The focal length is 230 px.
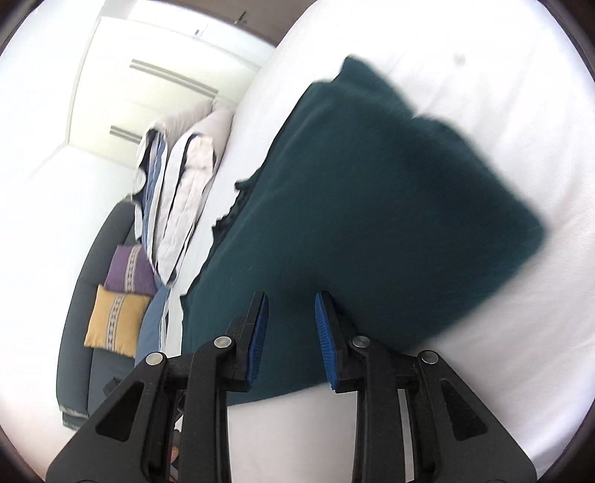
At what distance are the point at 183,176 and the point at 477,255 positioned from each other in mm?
753

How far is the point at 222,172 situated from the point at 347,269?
54.1 cm

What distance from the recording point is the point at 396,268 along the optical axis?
0.096m

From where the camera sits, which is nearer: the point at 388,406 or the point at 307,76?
the point at 388,406

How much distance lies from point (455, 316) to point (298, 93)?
34.8 cm

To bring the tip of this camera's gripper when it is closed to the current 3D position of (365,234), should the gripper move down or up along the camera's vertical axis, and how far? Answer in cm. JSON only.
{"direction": "up", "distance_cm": 3.9}

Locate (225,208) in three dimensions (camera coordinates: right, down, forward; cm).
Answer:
(-12.1, -5.5, 41.0)

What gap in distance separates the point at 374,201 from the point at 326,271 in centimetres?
4.6

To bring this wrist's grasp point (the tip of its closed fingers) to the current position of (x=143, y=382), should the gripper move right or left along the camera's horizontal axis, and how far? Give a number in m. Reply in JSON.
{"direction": "left", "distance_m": 0.047}

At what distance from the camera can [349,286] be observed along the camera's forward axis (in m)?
0.113

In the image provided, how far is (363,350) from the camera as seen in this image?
0.070m

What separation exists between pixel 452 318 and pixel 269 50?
271.5cm

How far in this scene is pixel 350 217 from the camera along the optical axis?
12.0cm

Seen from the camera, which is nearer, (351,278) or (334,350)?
(334,350)

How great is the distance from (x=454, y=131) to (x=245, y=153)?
402 mm

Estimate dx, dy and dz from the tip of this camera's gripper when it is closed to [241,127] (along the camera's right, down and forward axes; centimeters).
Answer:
(-14.8, -36.6, 48.6)

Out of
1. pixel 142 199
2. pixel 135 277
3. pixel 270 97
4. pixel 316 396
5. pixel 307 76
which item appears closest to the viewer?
pixel 316 396

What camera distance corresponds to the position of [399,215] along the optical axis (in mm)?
99

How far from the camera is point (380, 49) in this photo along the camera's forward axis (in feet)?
0.516

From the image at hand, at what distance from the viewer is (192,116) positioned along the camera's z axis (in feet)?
2.858

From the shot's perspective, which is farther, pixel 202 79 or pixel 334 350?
pixel 202 79

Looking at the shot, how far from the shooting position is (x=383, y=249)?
10.3cm

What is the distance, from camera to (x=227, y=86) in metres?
1.826

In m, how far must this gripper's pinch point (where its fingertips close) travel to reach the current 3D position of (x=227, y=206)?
0.307

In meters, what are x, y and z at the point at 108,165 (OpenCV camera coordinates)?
(-2.114, -0.842, 1.942)

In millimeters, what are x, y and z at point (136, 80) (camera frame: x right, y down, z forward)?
(-1520, -1554, 1471)

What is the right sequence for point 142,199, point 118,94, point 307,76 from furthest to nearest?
point 118,94, point 142,199, point 307,76
